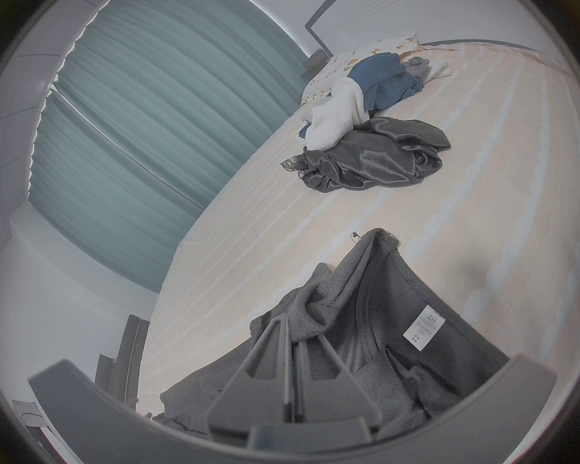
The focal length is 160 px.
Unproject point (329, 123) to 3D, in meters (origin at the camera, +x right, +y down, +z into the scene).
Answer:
(0.069, -0.188, 0.251)

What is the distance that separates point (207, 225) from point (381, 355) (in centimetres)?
89.2

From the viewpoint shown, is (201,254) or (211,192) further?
(211,192)

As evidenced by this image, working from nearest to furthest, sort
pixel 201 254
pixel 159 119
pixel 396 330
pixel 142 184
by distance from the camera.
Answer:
1. pixel 396 330
2. pixel 201 254
3. pixel 159 119
4. pixel 142 184

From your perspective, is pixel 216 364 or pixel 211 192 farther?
pixel 211 192

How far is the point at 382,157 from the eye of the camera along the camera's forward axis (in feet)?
0.59

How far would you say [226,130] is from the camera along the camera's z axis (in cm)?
121.1

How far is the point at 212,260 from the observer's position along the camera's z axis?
48.4 centimetres

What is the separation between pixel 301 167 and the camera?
29.7cm

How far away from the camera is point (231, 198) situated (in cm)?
76.7

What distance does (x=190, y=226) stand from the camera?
1576 mm

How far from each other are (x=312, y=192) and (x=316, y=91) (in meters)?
0.84

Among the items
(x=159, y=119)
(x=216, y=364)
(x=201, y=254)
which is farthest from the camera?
(x=159, y=119)

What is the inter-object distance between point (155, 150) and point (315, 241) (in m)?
1.64

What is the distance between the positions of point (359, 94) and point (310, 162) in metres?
0.16

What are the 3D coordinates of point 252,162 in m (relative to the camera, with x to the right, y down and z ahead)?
(-0.227, -0.426, 0.942)

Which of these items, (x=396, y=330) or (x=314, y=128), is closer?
(x=396, y=330)

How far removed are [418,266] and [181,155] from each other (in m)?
1.67

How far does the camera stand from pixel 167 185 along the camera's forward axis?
1281 mm

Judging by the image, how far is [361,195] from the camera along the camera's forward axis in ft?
0.72

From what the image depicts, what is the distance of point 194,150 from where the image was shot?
121.2 centimetres

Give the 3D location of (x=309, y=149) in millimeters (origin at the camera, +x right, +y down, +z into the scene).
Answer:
(35, -152, 283)

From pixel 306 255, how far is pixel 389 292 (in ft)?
0.41
